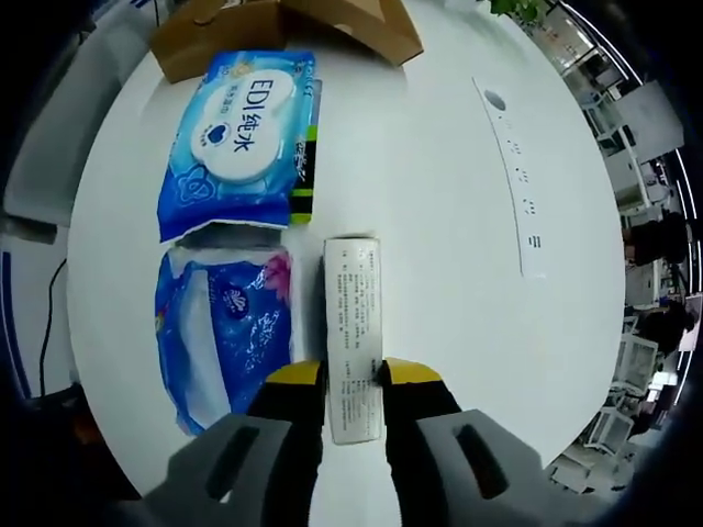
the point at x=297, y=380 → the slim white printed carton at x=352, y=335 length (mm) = 36
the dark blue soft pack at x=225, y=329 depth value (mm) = 100
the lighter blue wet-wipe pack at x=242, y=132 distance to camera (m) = 0.130
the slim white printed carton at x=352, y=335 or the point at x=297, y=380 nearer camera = point at x=297, y=380
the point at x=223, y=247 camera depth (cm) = 15.8
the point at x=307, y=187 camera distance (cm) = 17.0
